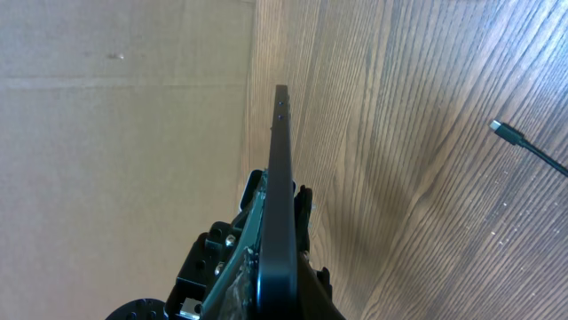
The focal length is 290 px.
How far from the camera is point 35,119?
1.299 ft

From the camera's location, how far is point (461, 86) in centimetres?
28.7

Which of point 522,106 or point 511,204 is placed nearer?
point 522,106

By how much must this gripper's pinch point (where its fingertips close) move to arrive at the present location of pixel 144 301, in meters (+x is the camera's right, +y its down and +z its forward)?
(-0.104, 0.074, 0.124)

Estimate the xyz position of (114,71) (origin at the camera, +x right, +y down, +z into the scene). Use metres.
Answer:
(-0.248, -0.131, 0.427)

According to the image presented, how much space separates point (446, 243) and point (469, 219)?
41mm

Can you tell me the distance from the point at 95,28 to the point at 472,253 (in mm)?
546

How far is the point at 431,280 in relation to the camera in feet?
1.159

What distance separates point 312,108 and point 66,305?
23.84 inches

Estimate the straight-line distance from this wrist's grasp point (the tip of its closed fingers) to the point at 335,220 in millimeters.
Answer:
383

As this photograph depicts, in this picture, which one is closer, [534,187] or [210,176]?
[534,187]

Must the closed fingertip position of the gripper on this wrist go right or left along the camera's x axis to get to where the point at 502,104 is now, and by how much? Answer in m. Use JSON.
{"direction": "right", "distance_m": 0.205}

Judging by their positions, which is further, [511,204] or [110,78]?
[110,78]

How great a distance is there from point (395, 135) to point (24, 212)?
554 mm

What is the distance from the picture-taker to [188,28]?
1.515 ft

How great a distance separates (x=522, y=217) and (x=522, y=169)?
0.047m

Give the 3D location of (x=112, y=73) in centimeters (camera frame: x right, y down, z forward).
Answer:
(-25.2, -12.8, 42.6)

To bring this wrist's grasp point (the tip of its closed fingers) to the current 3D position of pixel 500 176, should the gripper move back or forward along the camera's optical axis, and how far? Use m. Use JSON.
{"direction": "forward", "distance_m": 0.182}

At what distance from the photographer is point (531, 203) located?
0.262 m

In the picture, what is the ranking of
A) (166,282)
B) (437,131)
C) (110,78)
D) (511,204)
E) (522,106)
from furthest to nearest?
1. (166,282)
2. (110,78)
3. (437,131)
4. (511,204)
5. (522,106)

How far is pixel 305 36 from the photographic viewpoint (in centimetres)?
43.3

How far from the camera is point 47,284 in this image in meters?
0.516

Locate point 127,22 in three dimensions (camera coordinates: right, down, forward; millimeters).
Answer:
(-220, -195, 409)

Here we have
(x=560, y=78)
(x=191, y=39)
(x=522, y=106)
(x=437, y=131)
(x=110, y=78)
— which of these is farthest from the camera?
(x=191, y=39)

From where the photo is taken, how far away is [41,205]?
1.475 ft

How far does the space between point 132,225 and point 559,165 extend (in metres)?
0.634

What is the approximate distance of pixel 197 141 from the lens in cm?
56.9
